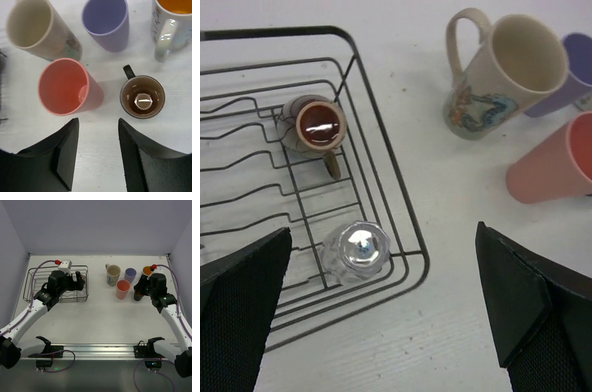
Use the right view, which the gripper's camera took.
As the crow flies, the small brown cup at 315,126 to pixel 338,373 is 24.9 cm.
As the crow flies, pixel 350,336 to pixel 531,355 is 28.0 cm.
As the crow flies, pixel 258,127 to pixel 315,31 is 13.6 cm.
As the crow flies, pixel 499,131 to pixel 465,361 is 30.7 cm.
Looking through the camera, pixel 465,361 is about 36.1 cm away.
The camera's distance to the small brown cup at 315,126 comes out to 27.9 cm.
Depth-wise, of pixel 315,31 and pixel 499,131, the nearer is pixel 315,31.
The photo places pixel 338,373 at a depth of 32.6 cm.
